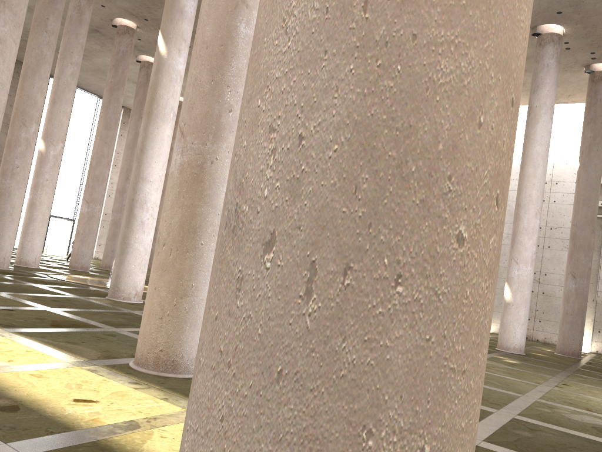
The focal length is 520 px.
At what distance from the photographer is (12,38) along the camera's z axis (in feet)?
42.2

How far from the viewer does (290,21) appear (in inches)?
51.0

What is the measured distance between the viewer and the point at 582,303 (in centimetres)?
1809

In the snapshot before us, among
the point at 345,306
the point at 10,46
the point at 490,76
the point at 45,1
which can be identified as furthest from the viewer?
the point at 45,1

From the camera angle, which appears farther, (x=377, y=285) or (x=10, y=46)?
(x=10, y=46)

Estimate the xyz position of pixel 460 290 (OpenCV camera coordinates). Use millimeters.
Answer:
(367, 148, 1197)

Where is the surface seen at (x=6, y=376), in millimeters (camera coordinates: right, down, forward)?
(-2712, 1382, 4796)

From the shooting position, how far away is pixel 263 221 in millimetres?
1231

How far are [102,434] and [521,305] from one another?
14820 millimetres

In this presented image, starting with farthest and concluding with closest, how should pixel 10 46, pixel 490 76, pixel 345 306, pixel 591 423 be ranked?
pixel 10 46
pixel 591 423
pixel 490 76
pixel 345 306

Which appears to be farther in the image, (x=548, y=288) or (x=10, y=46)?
(x=548, y=288)

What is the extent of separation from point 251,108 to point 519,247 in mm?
16511

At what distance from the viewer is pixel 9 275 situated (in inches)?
558

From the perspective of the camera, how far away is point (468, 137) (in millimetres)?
1208

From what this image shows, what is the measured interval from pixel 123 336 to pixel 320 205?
24.1 ft

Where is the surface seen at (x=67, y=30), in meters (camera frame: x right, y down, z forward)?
(-8.51, -7.10, 18.99)

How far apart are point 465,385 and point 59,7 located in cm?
1880

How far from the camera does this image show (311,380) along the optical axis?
3.68ft

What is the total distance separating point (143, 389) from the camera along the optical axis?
5118 mm

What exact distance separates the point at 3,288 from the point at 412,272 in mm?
12091

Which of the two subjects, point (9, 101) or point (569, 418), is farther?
point (9, 101)

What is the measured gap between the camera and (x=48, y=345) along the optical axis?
639cm

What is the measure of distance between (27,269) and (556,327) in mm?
21320
